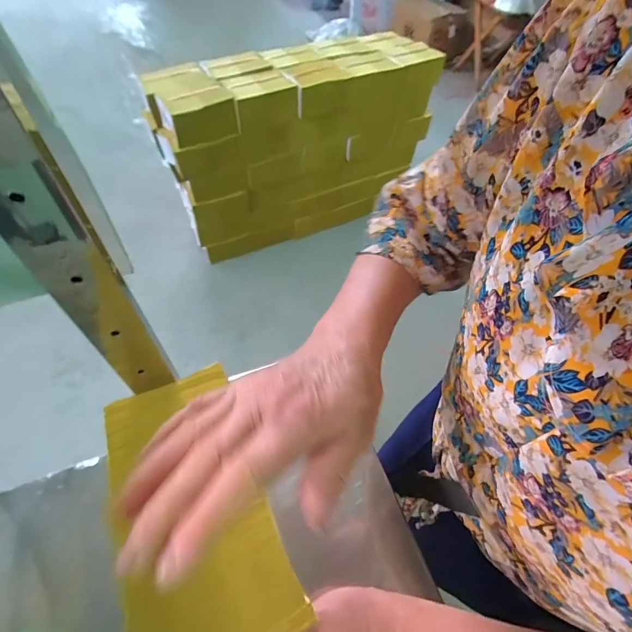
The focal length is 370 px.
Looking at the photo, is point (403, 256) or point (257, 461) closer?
point (257, 461)

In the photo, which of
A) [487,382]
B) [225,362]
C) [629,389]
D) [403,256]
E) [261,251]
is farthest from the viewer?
[261,251]

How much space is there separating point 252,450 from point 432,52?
5.790ft

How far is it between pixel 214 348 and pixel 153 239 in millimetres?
649

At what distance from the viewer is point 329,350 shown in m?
0.238

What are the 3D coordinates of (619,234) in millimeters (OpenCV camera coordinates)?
(131, -35, 158)

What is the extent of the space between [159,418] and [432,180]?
0.335 meters

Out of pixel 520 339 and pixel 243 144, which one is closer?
pixel 520 339

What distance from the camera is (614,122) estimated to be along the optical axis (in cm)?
18.2

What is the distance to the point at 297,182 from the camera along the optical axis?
156.8cm

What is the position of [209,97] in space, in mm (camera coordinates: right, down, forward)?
(-334, -686, 1150)

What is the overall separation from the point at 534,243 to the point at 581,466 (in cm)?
12.4

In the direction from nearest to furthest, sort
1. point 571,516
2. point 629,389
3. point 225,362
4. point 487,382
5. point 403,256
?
point 629,389 → point 571,516 → point 487,382 → point 403,256 → point 225,362

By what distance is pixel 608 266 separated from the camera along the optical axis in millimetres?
171

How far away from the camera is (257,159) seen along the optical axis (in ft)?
4.461

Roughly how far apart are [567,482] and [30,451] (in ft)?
5.267

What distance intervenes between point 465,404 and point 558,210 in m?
0.147

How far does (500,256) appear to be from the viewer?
242 mm

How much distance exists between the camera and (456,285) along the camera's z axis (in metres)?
0.370

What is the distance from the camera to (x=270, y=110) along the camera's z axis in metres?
1.268

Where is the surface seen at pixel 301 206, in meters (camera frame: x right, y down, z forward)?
(-0.068, -0.500, 1.670)

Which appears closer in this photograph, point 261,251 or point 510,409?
point 510,409

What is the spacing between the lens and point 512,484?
0.232m
